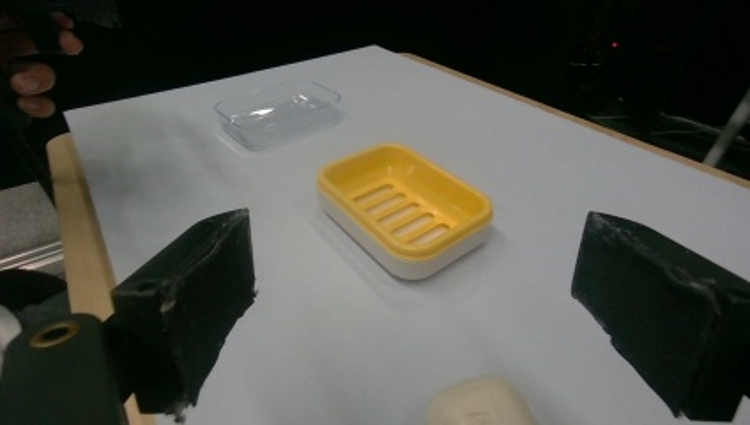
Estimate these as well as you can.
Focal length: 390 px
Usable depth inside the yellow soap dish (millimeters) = 26 mm
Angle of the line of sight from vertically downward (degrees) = 51 deg
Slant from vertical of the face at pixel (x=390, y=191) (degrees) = 84 deg
